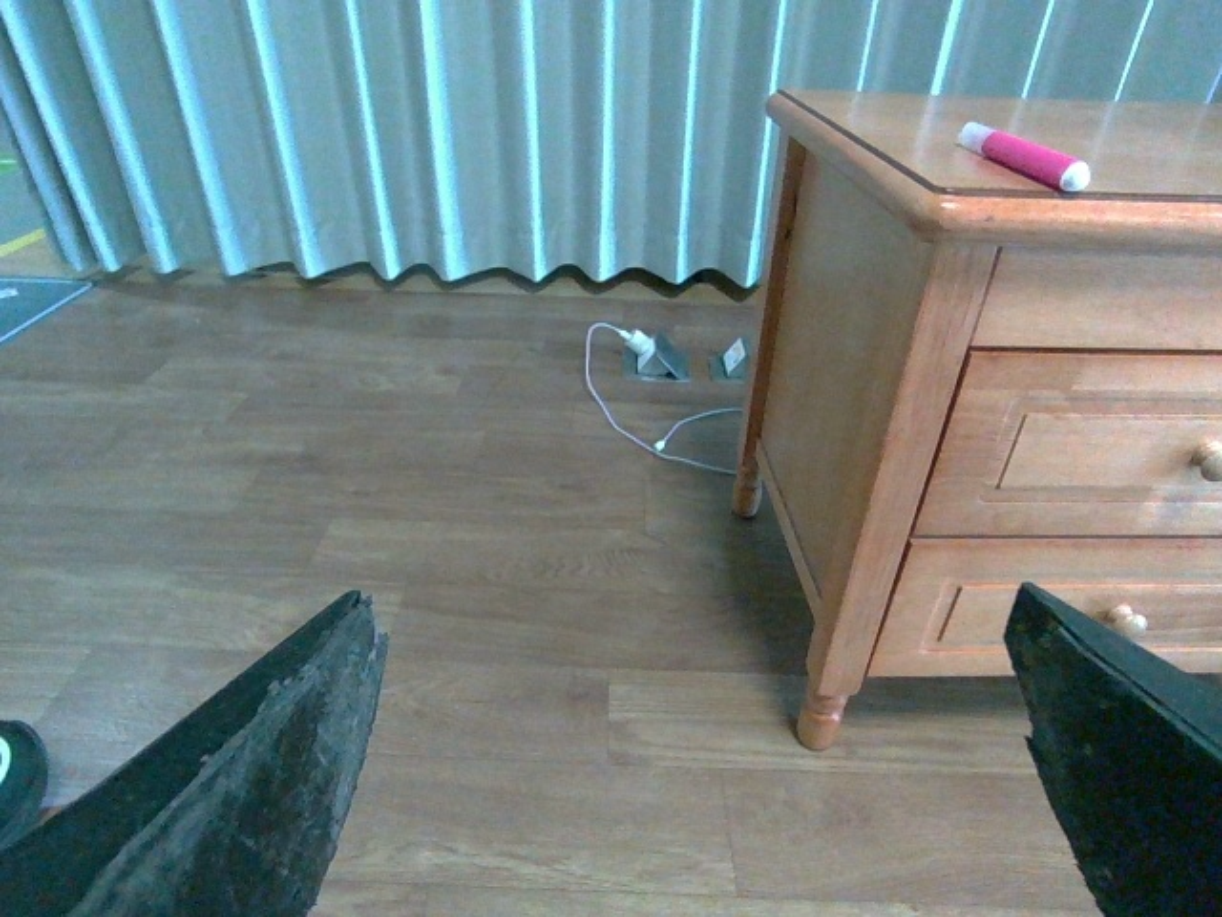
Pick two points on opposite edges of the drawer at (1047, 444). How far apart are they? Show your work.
True size ≈ 17.7 cm
Opposite edges: (944, 444), (1201, 444)
Size in the image = 1201 - 944 = 257 px
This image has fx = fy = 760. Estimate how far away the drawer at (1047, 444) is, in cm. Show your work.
Distance = focal length × true size / size in the image = 760 × 17.7 / 257 = 52.3 cm
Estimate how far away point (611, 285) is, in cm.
169.3
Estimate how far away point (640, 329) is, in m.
1.501
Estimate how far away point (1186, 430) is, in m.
0.499
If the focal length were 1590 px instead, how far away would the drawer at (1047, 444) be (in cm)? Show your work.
Distance = focal length × true size / size in the image = 1590 × 17.7 / 257 = 109.5 cm
